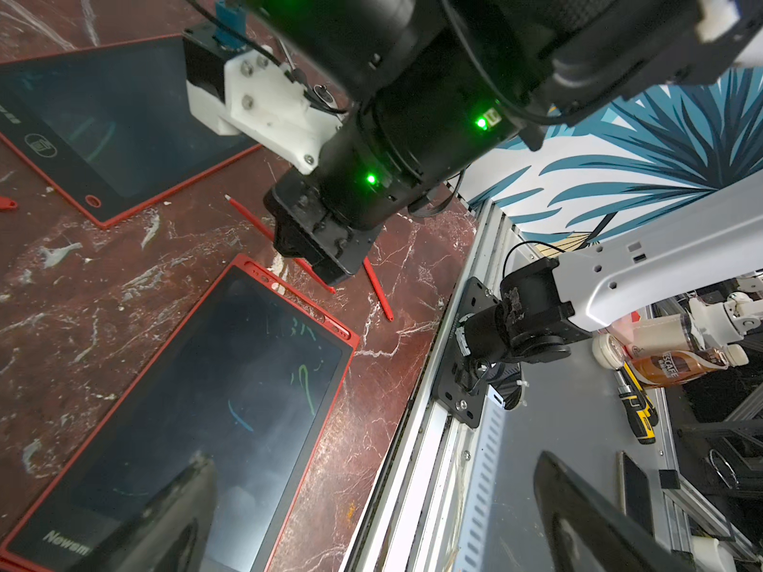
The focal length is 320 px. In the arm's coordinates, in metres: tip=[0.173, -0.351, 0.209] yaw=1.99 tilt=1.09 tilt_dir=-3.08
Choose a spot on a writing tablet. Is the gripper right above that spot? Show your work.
Writing tablet: pixel (231, 398)
Going straight down, the gripper lands at: (229, 473)
Offset right in the picture ≈ -0.009 m
Offset up in the picture ≈ 0.049 m
Picture right, in the arm's axes = (cos(yaw), sin(yaw)) = (cos(1.99), sin(1.99)) = (-0.407, 0.913)
Picture up, in the arm's axes = (-sin(yaw), cos(yaw)) = (-0.913, -0.407)
Move = offset right · picture right + offset up · picture up = -0.009 · (-0.407, 0.913) + 0.049 · (-0.913, -0.407) = (-0.041, -0.028) m
New position = tip + move = (0.173, -0.351) + (-0.041, -0.028) = (0.132, -0.379) m
Distance to move = √((-0.041)² + (-0.028)²) = 0.050 m
Lined up (within 0.02 m)? 0.050 ≥ 0.02, so no
